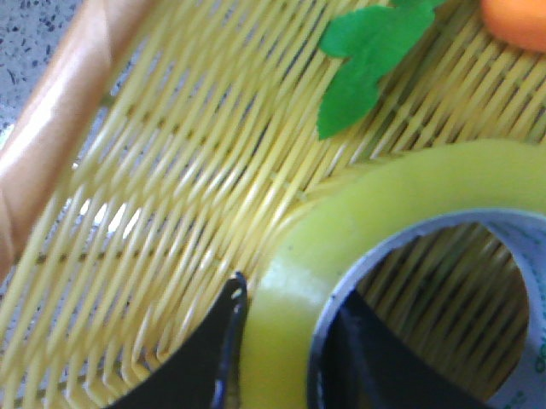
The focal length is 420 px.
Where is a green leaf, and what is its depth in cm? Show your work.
Location: (368, 56)
Edges: (325, 30), (387, 73)
Apparent size = √((387 - 325)² + (73 - 30)²) = 75 px
Physical size ≈ 2.6 cm
Depth = focal length · physical size / apparent size = 420 · 2.6 / 75 = 14.6 cm
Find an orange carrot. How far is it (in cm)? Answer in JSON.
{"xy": [516, 22], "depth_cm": 12.2}
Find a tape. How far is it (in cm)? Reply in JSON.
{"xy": [374, 221], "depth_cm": 8.6}
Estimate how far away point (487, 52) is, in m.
0.147
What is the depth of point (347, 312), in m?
0.092
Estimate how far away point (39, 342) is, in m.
0.115
